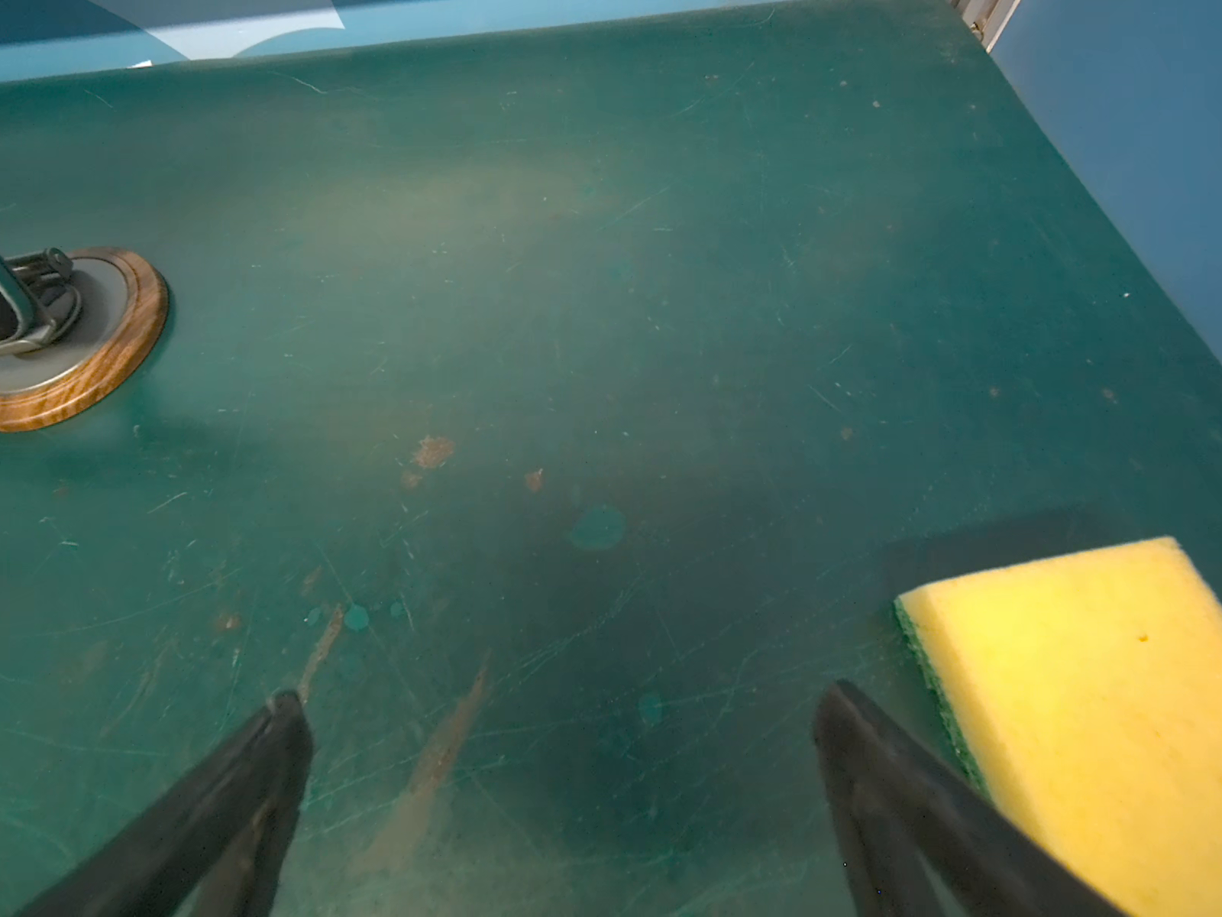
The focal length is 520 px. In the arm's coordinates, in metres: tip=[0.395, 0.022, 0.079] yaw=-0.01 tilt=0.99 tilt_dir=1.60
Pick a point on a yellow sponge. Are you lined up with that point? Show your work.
Yellow sponge: at (1100, 679)
Spot straight below the gripper: (560, 728)
Gap right in the picture ≈ 0.138 m
Gap up in the picture ≈ 0.008 m
Picture right, in the arm's axes = (cos(yaw), sin(yaw)) = (cos(-0.01), sin(-0.01)) = (1.000, -0.010)
Picture up, in the arm's axes = (-sin(yaw), cos(yaw)) = (0.010, 1.000)
Move = gap right × picture right + gap up × picture up = 0.138 × (1.000, -0.010) + 0.008 × (0.010, 1.000) = (0.138, 0.007) m
Target = tip + move = (0.395, 0.022) + (0.138, 0.007) = (0.533, 0.029) m
Length of the move = √(0.138² + 0.007²) = 0.138 m
Lined up (within 0.02 m)? 0.138 ≥ 0.02, so no
